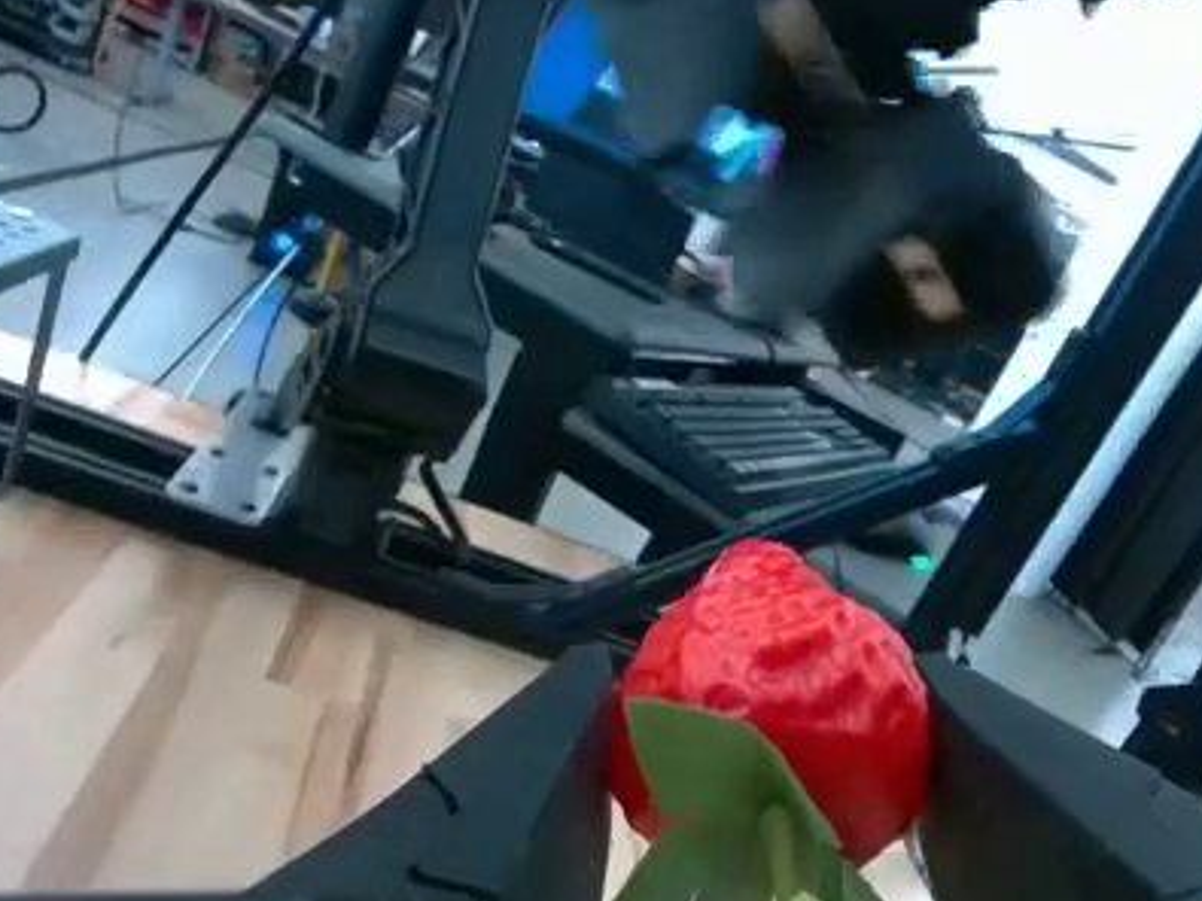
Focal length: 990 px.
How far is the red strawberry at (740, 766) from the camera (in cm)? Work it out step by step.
Physical size ≈ 2.8 cm
Endpoints: (613, 758), (926, 778)
Size in pixels = √((926 - 613)² + (778 - 758)²) = 314 px
Distance = focal length × physical size / size in pixels = 990 × 2.8 / 314 = 8.8 cm
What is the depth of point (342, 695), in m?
0.459
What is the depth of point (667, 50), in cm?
17.7
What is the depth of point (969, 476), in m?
0.564
